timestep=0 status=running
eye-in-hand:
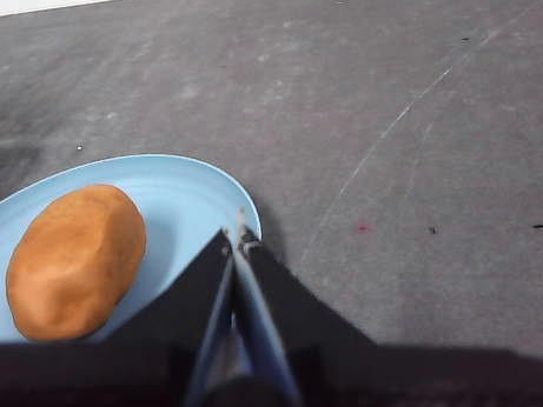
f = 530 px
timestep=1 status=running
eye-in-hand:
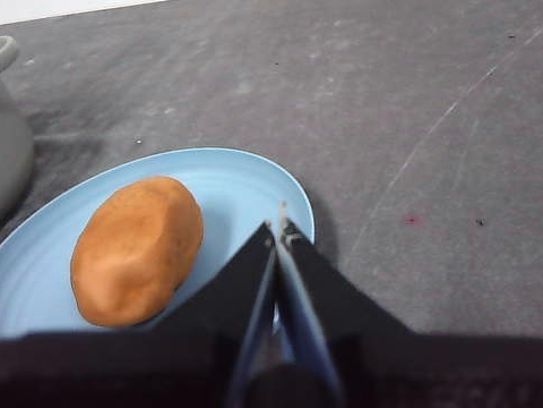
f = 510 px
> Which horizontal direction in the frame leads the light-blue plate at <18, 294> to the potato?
right
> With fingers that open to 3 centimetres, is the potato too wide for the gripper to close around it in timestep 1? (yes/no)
yes
